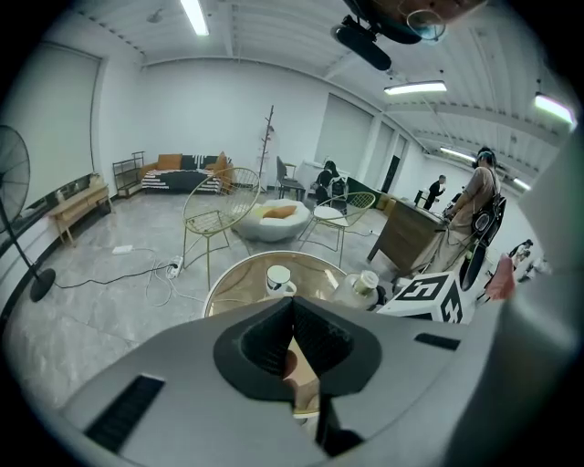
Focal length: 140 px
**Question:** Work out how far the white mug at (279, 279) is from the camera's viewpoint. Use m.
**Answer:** Somewhere near 0.40 metres.

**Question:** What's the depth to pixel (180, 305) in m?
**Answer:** About 0.68 metres.

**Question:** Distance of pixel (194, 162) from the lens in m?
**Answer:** 2.30 metres or so.

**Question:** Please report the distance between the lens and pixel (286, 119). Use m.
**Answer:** Its depth is about 2.42 metres.

